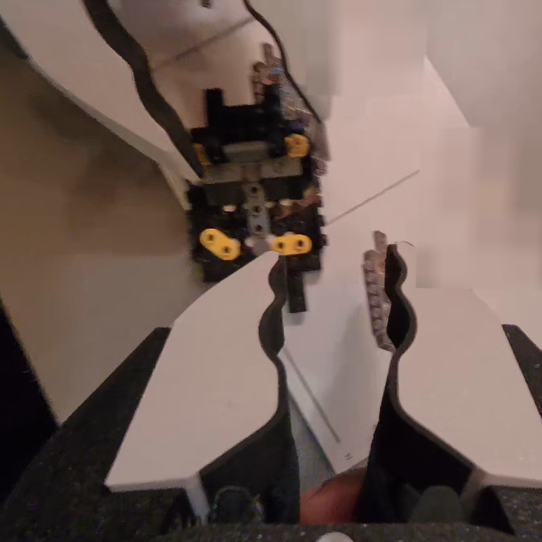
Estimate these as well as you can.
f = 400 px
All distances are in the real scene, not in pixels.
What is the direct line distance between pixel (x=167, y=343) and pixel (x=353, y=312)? About 9.5 centimeters
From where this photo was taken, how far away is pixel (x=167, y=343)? About 9.4 centimeters
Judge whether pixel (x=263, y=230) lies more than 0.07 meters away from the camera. Yes
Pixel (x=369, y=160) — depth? About 17.4 centimeters
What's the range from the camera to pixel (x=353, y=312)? About 16.8 centimeters
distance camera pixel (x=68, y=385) About 18.5 centimeters
